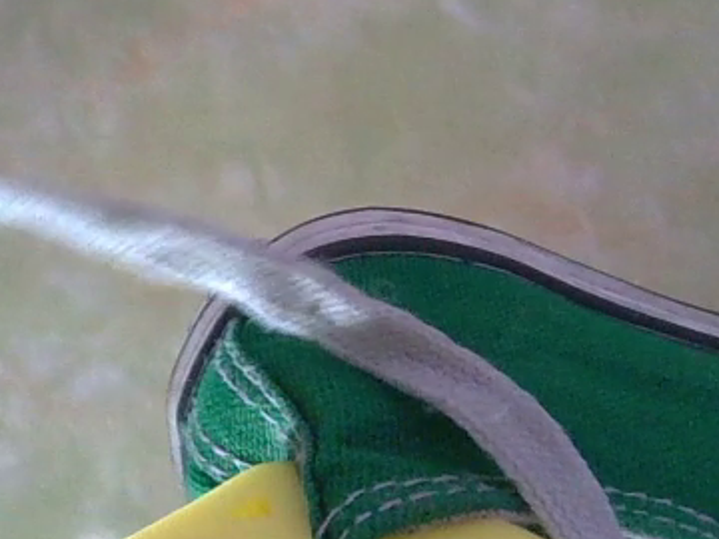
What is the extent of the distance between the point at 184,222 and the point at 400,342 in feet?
0.550

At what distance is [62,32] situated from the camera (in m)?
0.262

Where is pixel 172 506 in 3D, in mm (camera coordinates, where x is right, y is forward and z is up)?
(-62, 259, -78)

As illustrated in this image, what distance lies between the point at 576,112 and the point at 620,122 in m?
0.012

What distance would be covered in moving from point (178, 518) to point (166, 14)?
8.32 inches

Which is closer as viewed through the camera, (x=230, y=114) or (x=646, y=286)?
(x=646, y=286)

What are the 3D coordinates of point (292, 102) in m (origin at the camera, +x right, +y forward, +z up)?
(-0.021, 0.245, 0.053)

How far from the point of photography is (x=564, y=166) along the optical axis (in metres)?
0.228

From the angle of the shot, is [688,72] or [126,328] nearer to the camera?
[688,72]

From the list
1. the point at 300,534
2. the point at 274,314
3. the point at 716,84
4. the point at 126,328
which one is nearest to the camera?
the point at 300,534

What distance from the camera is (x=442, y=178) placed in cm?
23.5

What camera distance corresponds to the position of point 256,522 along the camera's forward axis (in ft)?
0.260

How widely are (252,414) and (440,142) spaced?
0.153 metres

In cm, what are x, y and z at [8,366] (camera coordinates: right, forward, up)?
(-12.4, 27.2, -3.4)

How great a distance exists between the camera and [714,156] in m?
0.219

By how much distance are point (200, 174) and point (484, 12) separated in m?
0.103

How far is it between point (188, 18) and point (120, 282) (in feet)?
0.301

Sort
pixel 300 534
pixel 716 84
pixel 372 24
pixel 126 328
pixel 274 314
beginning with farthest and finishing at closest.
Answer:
pixel 126 328
pixel 372 24
pixel 716 84
pixel 274 314
pixel 300 534

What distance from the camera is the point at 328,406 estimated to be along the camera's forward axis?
0.302 ft

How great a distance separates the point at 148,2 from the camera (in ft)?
0.836

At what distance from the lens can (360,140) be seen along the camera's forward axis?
0.241m

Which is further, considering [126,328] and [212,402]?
[126,328]

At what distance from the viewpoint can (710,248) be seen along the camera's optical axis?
220 millimetres
